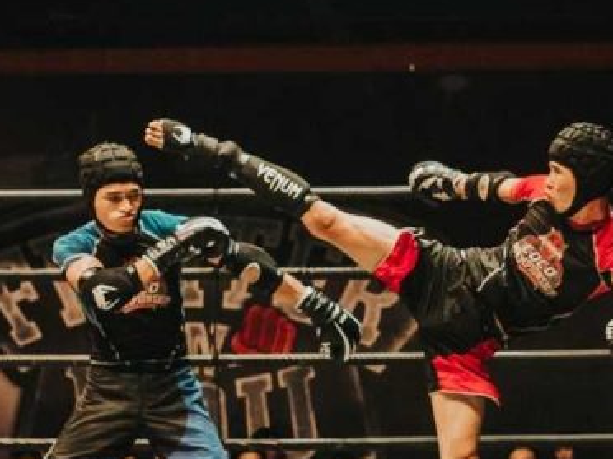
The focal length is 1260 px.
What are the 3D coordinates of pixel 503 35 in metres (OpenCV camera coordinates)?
(1.16, -1.15, 7.46)

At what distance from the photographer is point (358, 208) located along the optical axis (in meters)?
7.47

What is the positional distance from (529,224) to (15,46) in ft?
18.1

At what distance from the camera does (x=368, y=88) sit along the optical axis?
24.6ft

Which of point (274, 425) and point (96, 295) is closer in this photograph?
point (96, 295)

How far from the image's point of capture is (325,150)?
748cm

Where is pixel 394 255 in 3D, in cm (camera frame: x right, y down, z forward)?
(22, 7, 320)

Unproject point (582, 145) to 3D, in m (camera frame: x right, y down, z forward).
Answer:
(0.64, -0.20, 2.92)

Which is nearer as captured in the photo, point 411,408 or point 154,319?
point 154,319

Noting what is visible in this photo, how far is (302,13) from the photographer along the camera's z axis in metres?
7.58

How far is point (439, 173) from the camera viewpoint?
10.7ft

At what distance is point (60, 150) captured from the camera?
7.69 metres

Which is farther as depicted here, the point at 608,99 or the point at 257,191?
the point at 608,99

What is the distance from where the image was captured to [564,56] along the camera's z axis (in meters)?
7.36

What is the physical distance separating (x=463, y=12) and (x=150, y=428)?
15.3 feet

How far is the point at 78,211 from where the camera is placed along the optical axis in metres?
7.77

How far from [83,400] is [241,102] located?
173 inches

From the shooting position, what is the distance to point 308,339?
7.51 meters

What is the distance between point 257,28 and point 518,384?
2.61 meters

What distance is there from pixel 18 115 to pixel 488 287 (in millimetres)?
5233

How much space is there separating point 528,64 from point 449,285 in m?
4.49
